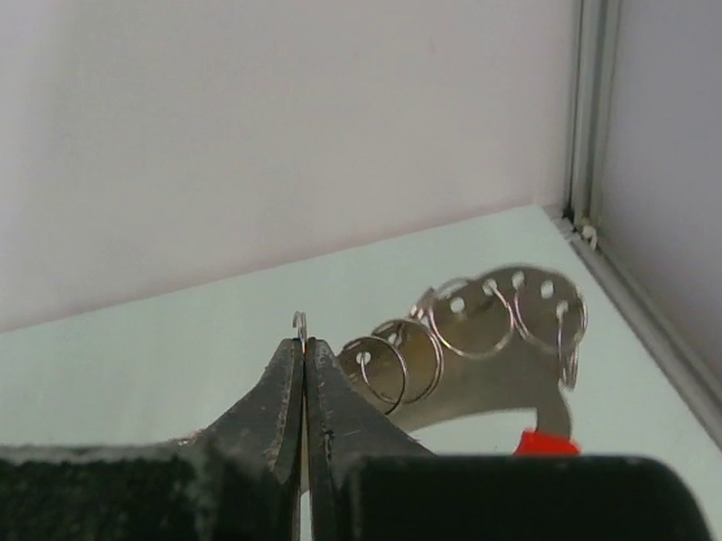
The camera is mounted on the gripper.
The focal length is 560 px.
Input: closer to camera: the spot at pixel (259, 454) or the spot at pixel (694, 291)?
Output: The spot at pixel (259, 454).
Input: Tell me the distance from the viewpoint to the spot at pixel (686, 303).
Output: About 53.6 cm.
Input: What is the distance between the camera and the spot at pixel (703, 310)?
Output: About 51.2 cm.
Input: Measure the straight-line distance from the spot at pixel (686, 303) to the spot at pixel (643, 53).
Output: About 22.7 cm.
